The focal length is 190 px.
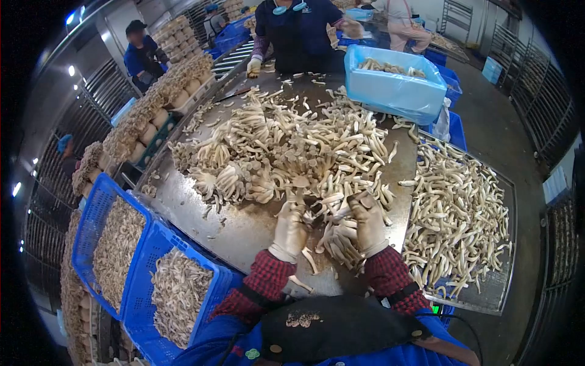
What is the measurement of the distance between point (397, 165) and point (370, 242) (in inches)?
16.96

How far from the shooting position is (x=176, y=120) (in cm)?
101.0

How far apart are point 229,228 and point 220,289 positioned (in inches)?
9.43

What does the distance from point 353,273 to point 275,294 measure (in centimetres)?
27.1

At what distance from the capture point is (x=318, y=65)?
1.070 m

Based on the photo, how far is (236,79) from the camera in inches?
48.14

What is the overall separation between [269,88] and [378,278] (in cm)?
114.5

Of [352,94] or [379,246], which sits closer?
[379,246]

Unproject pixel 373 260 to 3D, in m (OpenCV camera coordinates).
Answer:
(0.152, 0.142, 0.348)

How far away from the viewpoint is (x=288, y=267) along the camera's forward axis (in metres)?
0.366

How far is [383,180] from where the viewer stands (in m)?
0.642

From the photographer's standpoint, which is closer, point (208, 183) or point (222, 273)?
point (222, 273)

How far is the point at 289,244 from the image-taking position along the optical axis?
0.371 metres

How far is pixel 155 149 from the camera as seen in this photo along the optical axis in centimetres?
94.1

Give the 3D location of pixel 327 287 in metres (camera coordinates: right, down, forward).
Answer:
(0.081, 0.282, 0.502)

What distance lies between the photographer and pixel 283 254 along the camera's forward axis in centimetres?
36.6

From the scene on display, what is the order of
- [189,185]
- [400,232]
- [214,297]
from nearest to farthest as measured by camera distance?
[214,297]
[400,232]
[189,185]

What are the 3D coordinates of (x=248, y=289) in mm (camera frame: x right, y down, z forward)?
(-105, 200, 338)

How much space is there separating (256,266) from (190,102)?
4.172 ft

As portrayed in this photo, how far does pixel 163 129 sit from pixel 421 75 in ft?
4.949

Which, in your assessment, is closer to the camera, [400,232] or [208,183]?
[400,232]

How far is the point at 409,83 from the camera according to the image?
534 mm

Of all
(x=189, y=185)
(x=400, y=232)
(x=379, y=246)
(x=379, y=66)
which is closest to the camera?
(x=379, y=246)
